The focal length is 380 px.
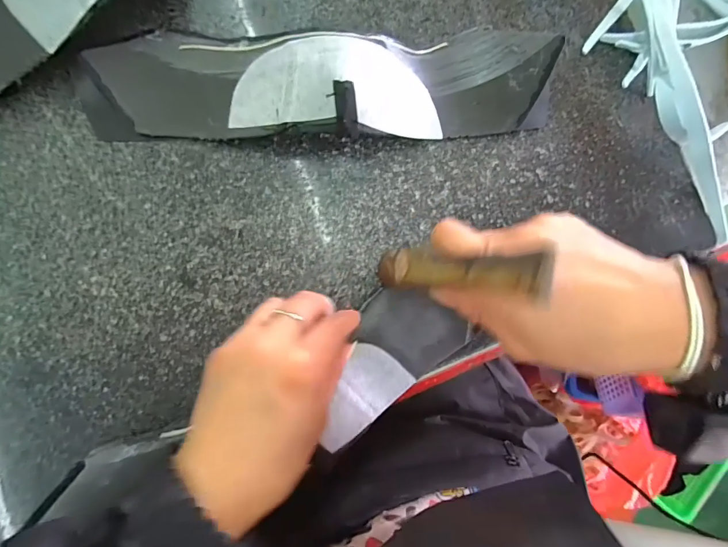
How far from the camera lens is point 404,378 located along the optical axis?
0.268 metres

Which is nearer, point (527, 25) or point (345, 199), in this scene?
point (345, 199)

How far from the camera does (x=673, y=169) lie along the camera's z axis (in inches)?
12.30

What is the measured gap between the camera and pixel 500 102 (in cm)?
28.5

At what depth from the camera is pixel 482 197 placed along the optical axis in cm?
29.0

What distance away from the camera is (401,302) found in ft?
0.882

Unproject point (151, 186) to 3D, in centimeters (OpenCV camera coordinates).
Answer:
(-14.3, -5.9, 25.9)

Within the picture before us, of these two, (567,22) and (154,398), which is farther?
(567,22)

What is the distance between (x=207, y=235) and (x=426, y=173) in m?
0.162

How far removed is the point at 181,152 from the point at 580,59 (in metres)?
0.316

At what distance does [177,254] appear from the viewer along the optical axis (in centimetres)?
25.8

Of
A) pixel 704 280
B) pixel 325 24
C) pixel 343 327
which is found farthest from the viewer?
pixel 325 24

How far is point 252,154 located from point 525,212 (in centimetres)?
20.6

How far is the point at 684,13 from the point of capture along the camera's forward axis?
334 mm

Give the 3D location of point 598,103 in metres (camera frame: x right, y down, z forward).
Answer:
(0.189, -0.136, 0.309)

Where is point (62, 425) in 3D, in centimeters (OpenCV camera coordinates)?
(-19.0, 9.6, 24.2)

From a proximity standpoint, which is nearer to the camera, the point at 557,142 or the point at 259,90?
the point at 259,90

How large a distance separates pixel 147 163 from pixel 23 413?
175 mm

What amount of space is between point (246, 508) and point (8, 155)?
265mm

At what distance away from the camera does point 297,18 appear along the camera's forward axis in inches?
10.99

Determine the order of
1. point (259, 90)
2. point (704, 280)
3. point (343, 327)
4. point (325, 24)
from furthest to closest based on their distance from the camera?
point (325, 24) → point (259, 90) → point (343, 327) → point (704, 280)

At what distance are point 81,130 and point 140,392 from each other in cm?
17.8

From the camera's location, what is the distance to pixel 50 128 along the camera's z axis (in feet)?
0.832
